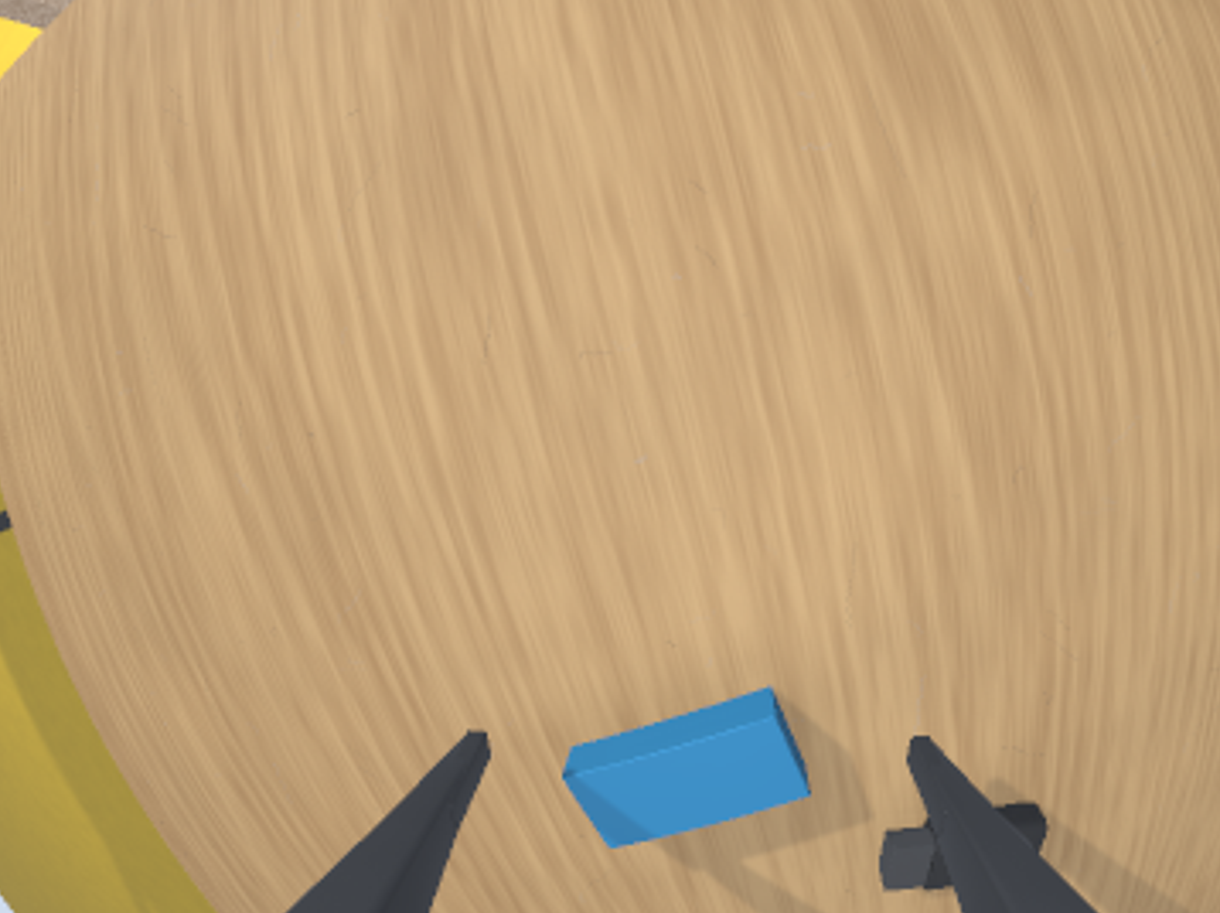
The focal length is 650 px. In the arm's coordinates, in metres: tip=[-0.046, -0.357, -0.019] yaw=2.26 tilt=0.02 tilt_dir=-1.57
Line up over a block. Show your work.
Block: at (690, 771)
Going straight down, the gripper lands at: (700, 703)
Error right in the image ≈ -0.002 m
Error up in the image ≈ -0.012 m
Image right, in the arm's axes = (cos(yaw), sin(yaw)) = (cos(2.26), sin(2.26)) = (-0.636, 0.772)
Image up, in the arm's axes = (-sin(yaw), cos(yaw)) = (-0.772, -0.636)
Move = error right · image right + error up · image up = -0.002 · (-0.636, 0.772) + (-0.012) · (-0.772, -0.636) = (0.011, 0.006) m
Target = tip + move = (-0.046, -0.357) + (0.011, 0.006) = (-0.035, -0.351) m
Length of the move = √(0.011² + 0.006²) = 0.013 m
Already lined up (within 0.02 m)? 0.013 < 0.02, so yes
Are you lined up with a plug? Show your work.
Plug: at (921, 856)
Going straight down, the gripper lands at: (700, 703)
Error right in the image ≈ 0.067 m
Error up in the image ≈ -0.050 m
Image right, in the arm's axes = (cos(yaw), sin(yaw)) = (cos(2.26), sin(2.26)) = (-0.636, 0.772)
Image up, in the arm's axes = (-sin(yaw), cos(yaw)) = (-0.772, -0.636)
Move = error right · image right + error up · image up = 0.067 · (-0.636, 0.772) + (-0.050) · (-0.772, -0.636) = (-0.004, 0.084) m
Target = tip + move = (-0.046, -0.357) + (-0.004, 0.084) = (-0.050, -0.273) m
Length of the move = √((-0.004)² + 0.084²) = 0.084 m
Lined up (within 0.02 m)? 0.084 ≥ 0.02, so no
